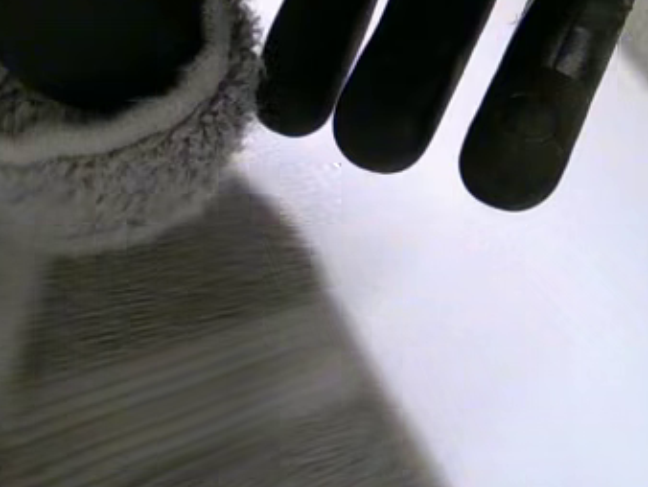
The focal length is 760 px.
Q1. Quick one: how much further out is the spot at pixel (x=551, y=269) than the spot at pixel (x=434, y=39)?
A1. About 26.0 cm

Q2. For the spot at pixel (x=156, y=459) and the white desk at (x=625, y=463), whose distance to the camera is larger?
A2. The white desk at (x=625, y=463)

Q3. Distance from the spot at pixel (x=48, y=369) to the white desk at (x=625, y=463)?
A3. About 25.8 cm

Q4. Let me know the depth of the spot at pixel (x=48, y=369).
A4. About 20.8 cm

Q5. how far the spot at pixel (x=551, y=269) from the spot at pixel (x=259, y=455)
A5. About 20.8 cm

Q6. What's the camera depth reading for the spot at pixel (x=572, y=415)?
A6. About 34.0 cm

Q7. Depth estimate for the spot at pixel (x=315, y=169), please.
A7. About 31.9 cm

